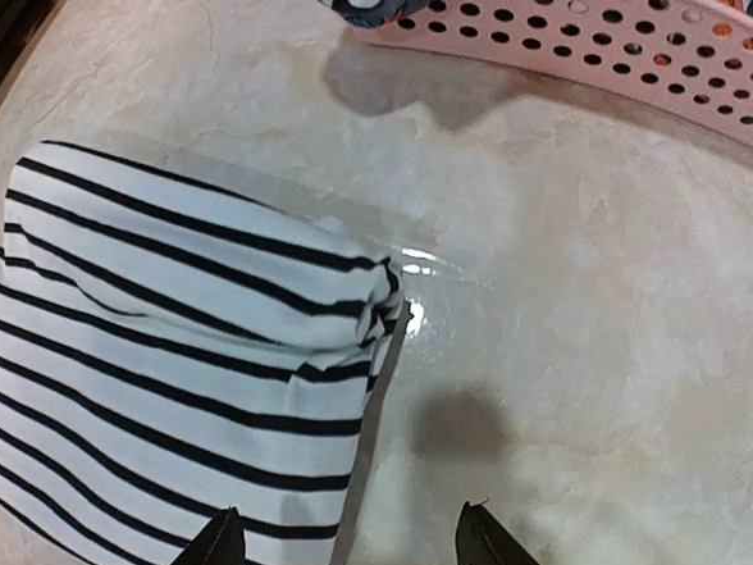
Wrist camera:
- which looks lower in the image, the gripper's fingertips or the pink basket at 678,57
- In the image, the gripper's fingertips appear lower than the pink basket at 678,57.
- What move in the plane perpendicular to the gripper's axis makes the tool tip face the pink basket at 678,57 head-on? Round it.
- Translate 14 cm to the right and 13 cm up.
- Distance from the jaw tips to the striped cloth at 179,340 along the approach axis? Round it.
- It's 8 cm.
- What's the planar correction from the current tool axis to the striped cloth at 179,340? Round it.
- I'd say 7 cm to the left and 1 cm up.
